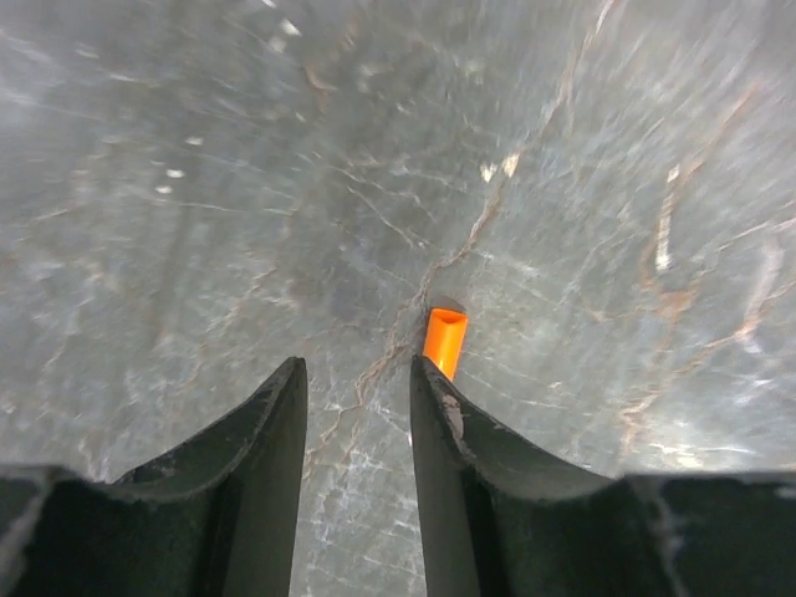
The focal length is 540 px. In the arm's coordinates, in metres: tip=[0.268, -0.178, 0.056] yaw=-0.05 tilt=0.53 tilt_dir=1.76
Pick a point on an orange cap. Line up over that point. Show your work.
Orange cap: pixel (449, 322)
Going straight down, the gripper lands at: (376, 305)
Gap right in the image ~ 0.026 m
Gap up in the image ~ -0.003 m
Image right, in the arm's axes = (cos(yaw), sin(yaw)) = (cos(-0.05), sin(-0.05)) = (0.999, -0.050)
Image up, in the arm's axes = (-sin(yaw), cos(yaw)) = (0.050, 0.999)
Move = gap right * image right + gap up * image up = 0.026 * (0.999, -0.050) + (-0.003) * (0.050, 0.999) = (0.026, -0.004) m
Goal = tip + move = (0.268, -0.178) + (0.026, -0.004) = (0.294, -0.182) m
Distance to move = sqrt(0.026**2 + (-0.004)**2) = 0.026 m
Lined up before moving (within 0.02 m)? 0.026 >= 0.02, so no
